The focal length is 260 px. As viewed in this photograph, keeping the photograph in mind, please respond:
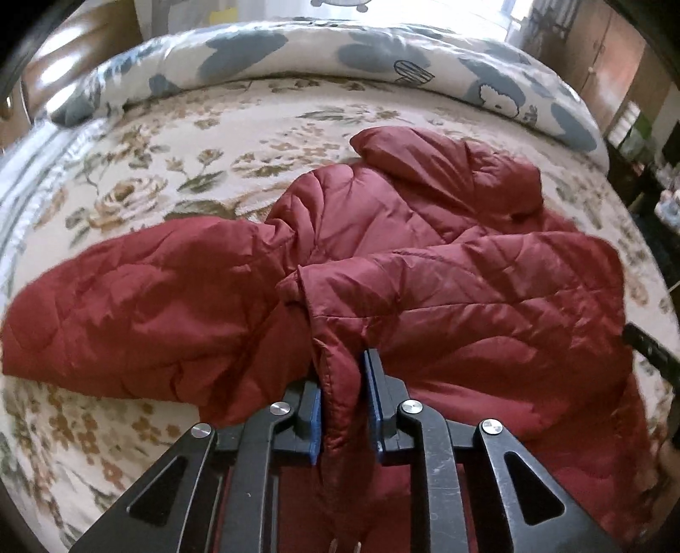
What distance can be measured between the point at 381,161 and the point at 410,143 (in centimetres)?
3.8

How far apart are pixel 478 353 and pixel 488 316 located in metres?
0.022

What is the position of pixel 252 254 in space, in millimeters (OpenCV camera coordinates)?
(-54, -19, 152)

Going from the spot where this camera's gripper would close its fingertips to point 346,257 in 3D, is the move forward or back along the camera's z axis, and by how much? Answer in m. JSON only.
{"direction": "forward", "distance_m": 0.035}

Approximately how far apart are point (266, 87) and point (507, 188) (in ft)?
1.680

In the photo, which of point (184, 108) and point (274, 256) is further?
point (184, 108)

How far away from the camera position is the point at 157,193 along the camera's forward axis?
264 mm

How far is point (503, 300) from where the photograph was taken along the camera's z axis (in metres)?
0.142

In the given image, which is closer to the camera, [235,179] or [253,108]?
[235,179]

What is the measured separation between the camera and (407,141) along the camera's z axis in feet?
0.755

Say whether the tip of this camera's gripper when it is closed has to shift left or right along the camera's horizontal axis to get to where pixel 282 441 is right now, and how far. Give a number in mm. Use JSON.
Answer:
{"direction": "left", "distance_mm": 18}

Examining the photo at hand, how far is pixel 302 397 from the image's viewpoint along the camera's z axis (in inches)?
3.55

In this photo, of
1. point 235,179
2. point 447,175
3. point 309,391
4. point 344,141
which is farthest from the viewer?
point 344,141

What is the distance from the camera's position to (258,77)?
1.488 ft

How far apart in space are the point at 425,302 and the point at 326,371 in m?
0.064

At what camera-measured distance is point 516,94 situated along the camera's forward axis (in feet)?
1.565

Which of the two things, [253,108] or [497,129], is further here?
[497,129]

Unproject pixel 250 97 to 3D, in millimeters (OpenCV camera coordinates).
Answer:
(-185, -373, 406)

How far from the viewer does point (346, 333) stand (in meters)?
0.117

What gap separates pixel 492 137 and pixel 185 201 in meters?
0.542

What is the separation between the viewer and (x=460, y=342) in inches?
5.28

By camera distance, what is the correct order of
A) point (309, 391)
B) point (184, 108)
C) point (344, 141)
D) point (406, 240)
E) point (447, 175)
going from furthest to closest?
point (184, 108), point (344, 141), point (447, 175), point (406, 240), point (309, 391)

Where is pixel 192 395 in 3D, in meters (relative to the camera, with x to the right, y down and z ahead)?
(-0.093, 0.067, 0.135)

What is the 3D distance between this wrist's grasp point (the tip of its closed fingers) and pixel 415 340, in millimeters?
37

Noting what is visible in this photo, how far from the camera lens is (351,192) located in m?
0.196

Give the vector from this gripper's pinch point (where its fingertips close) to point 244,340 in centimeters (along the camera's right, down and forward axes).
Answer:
(-5.7, -0.4, 1.3)

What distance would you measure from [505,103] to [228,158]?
27.69 inches
